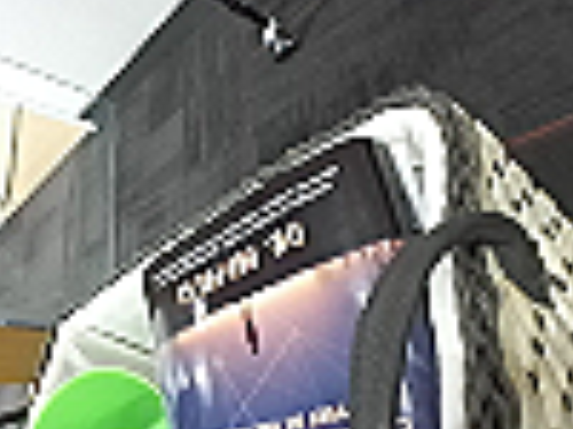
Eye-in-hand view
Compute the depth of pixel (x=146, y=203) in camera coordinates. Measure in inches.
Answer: 69.6
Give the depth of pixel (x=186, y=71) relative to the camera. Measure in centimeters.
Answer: 177.1
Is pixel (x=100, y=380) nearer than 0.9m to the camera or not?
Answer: Yes
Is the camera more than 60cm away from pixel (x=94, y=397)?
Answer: No
